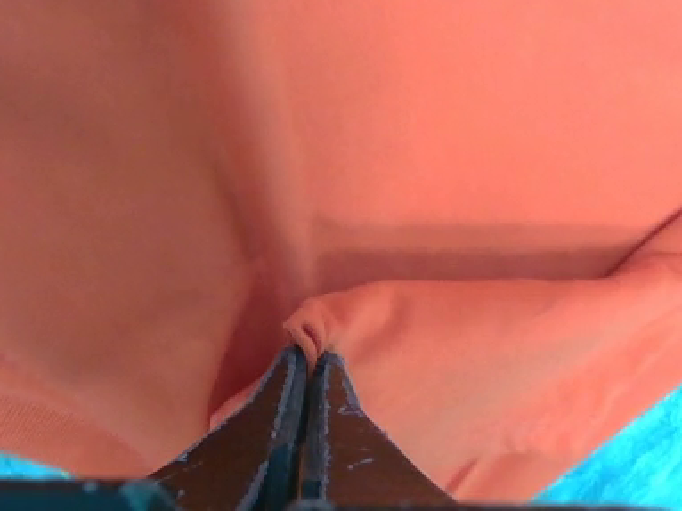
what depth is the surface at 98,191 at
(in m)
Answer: Approx. 0.151 m
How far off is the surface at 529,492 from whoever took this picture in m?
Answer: Approx. 0.250 m
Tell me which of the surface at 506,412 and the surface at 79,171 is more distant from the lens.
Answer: The surface at 506,412
